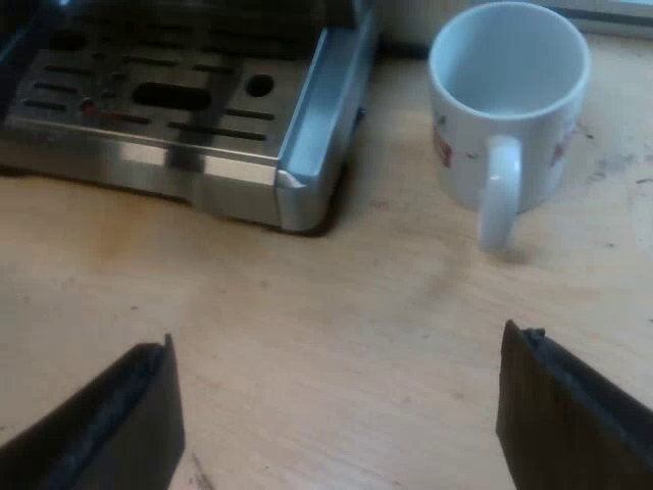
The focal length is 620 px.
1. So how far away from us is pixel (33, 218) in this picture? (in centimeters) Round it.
45 centimeters or so.
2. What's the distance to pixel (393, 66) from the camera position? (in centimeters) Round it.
Roughly 46 centimeters.
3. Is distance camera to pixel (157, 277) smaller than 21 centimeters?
No.
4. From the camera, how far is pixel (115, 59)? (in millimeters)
It's 430 millimeters away.
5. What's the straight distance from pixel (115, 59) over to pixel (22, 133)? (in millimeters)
I'd say 79 millimeters.
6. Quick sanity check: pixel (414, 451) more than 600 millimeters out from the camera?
No.
